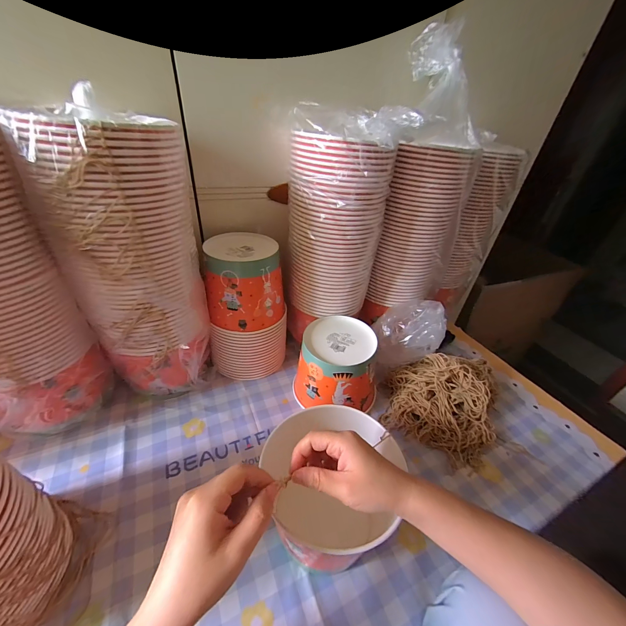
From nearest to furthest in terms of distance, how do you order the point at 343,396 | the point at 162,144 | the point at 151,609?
1. the point at 151,609
2. the point at 162,144
3. the point at 343,396

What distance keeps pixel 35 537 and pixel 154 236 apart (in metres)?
0.346

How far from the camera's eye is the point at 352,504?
246mm

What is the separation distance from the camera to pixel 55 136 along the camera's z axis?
265 millimetres

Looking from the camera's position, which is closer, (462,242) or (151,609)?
(151,609)

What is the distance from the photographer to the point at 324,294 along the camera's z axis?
20.78 inches

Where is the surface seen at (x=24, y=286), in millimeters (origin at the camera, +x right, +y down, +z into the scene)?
(-353, -33, 342)

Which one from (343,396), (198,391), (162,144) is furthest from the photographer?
(198,391)

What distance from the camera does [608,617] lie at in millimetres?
220

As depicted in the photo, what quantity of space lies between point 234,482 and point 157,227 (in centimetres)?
30.8

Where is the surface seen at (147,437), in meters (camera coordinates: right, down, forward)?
(-0.276, 0.209, 0.468)

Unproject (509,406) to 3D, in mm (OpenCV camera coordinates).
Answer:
(413, 197, 589)

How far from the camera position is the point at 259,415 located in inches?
20.37

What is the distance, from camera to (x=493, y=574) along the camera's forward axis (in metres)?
0.244

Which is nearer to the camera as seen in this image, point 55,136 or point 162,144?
point 55,136

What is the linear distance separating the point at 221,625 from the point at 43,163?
51.1 centimetres

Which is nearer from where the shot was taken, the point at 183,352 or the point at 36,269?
the point at 36,269

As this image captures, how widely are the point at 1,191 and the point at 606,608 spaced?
66.8 centimetres

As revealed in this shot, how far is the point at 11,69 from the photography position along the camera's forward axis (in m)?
0.423

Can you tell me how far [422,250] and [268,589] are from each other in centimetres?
56.2

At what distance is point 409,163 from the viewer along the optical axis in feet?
1.511

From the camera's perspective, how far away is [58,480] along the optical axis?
1.343 feet

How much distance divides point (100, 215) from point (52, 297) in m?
0.153
